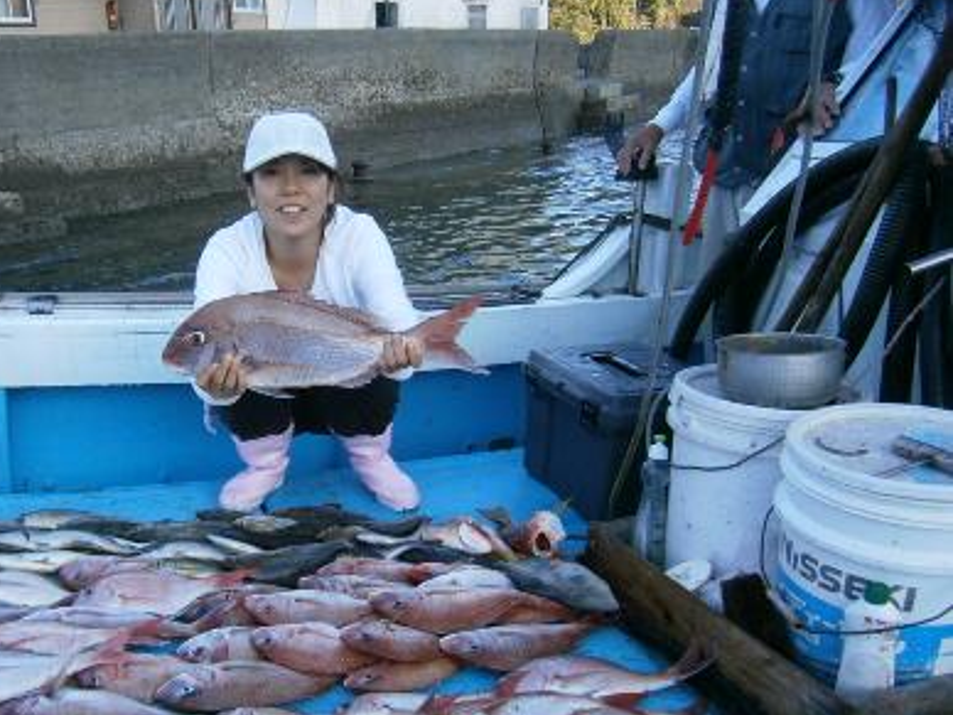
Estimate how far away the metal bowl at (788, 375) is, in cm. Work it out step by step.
Edges: (716, 371), (843, 371)
True span: about 32.0 cm
Span in the image = 843 - 716 = 127 px
Focal length: about 940 px
Distance from the camera = focal length * true span / span in the image = 940 * 32.0 / 127 = 236.9 cm
